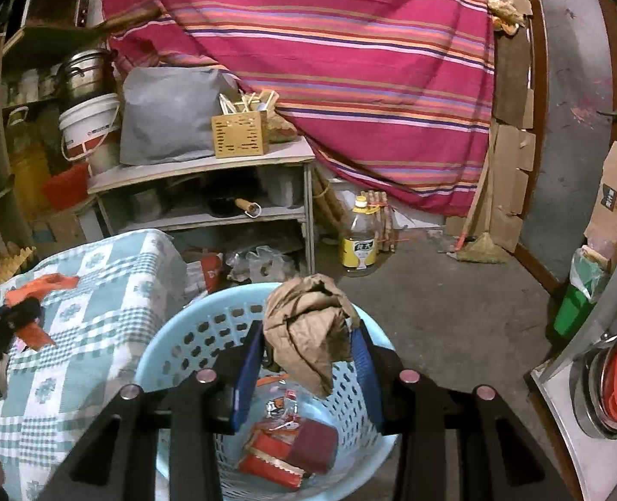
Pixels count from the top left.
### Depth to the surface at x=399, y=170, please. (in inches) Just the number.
44

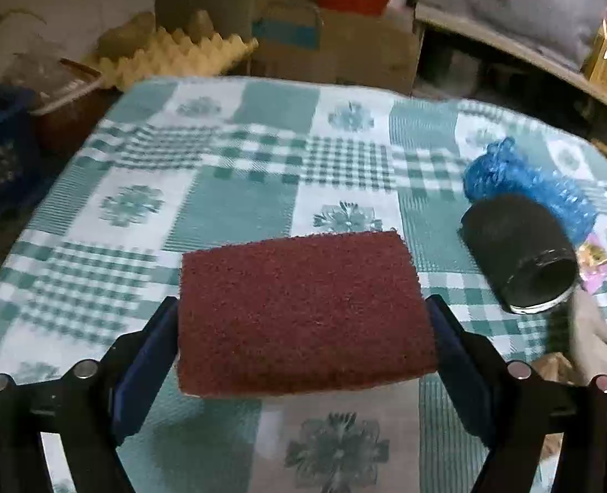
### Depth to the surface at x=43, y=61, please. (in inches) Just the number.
12

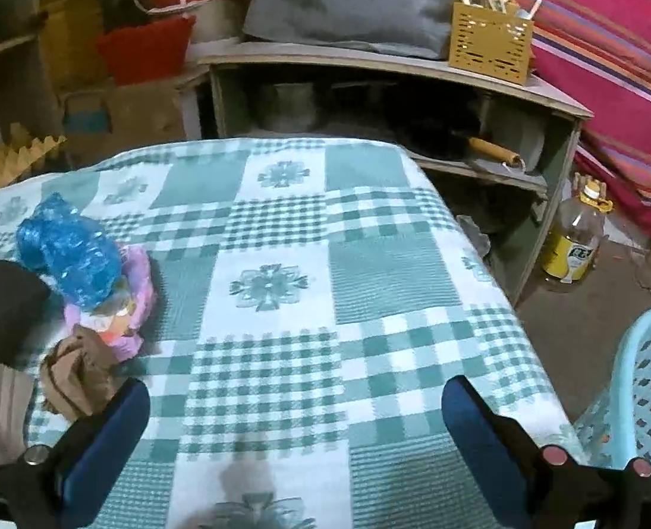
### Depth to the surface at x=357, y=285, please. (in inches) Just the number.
9

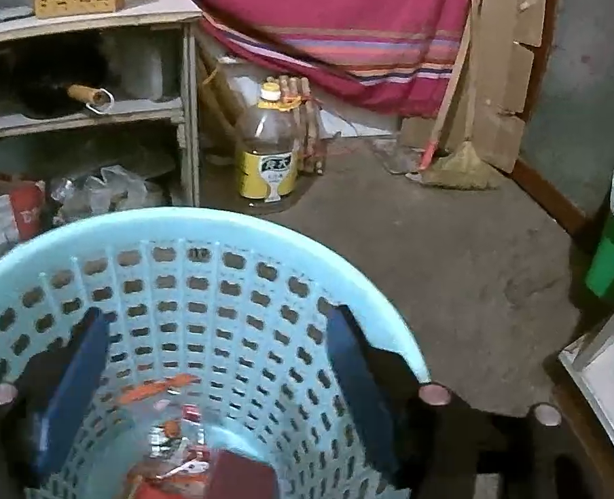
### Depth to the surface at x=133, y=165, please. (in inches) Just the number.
36

